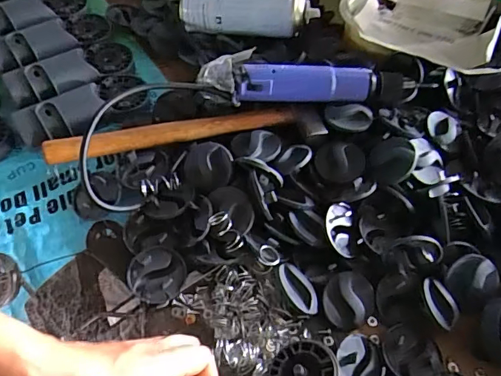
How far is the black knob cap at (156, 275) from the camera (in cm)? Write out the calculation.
Opposite edges: (126, 275), (186, 275)
Actual size across the line of sight ≈ 6.2 cm
Size in the image = 186 − 126 = 60 px
Focal length ≈ 450 px
Distance from the camera = focal length × actual size / size in the image = 450 × 6.2 / 60 = 46.5 cm
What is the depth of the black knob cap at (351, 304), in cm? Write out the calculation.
Opposite edges: (347, 271), (347, 330)
Actual size across the line of sight ≈ 6.0 cm
Size in the image = 330 − 271 = 59 px
Distance from the camera = focal length × actual size / size in the image = 450 × 6.0 / 59 = 45.8 cm
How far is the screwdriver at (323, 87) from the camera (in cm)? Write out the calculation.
Opposite edges: (235, 82), (437, 86)
Actual size across the line of sight ≈ 24.6 cm
Size in the image = √((437 − 235)² + (86 − 82)²) = 202 px
Distance from the camera = focal length × actual size / size in the image = 450 × 24.6 / 202 = 54.8 cm
